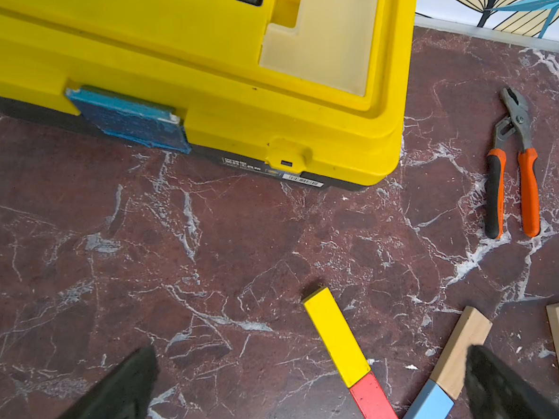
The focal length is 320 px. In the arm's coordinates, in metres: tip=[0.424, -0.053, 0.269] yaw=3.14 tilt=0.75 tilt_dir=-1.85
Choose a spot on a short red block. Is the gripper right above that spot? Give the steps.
Short red block: at (371, 400)
Spot straight below the gripper: (249, 292)
Offset right in the picture ≈ 0.125 m
Offset up in the picture ≈ -0.100 m
Picture right, in the arm's axes = (cos(yaw), sin(yaw)) = (cos(3.14), sin(3.14)) = (-1.000, 0.002)
Picture up, in the arm's axes = (-sin(yaw), cos(yaw)) = (-0.002, -1.000)
Move = offset right · picture right + offset up · picture up = 0.125 · (-1.000, 0.002) + (-0.100) · (-0.002, -1.000) = (-0.125, 0.100) m
New position = tip + move = (0.424, -0.053) + (-0.125, 0.100) = (0.299, 0.047) m
Length of the move = √((-0.125)² + 0.100²) = 0.160 m
Lined up (within 0.02 m)? 0.160 ≥ 0.02, so no
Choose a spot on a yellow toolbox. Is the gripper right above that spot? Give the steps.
Yellow toolbox: at (207, 26)
Spot straight below the gripper: (249, 292)
Offset right in the picture ≈ -0.043 m
Offset up in the picture ≈ 0.154 m
Picture right, in the arm's axes = (cos(yaw), sin(yaw)) = (cos(3.14), sin(3.14)) = (-1.000, 0.002)
Picture up, in the arm's axes = (-sin(yaw), cos(yaw)) = (-0.002, -1.000)
Move = offset right · picture right + offset up · picture up = -0.043 · (-1.000, 0.002) + 0.154 · (-0.002, -1.000) = (0.043, -0.154) m
New position = tip + move = (0.424, -0.053) + (0.043, -0.154) = (0.467, -0.207) m
Length of the move = √(0.043² + (-0.154)²) = 0.160 m
Lined up (within 0.02 m)? 0.160 ≥ 0.02, so no
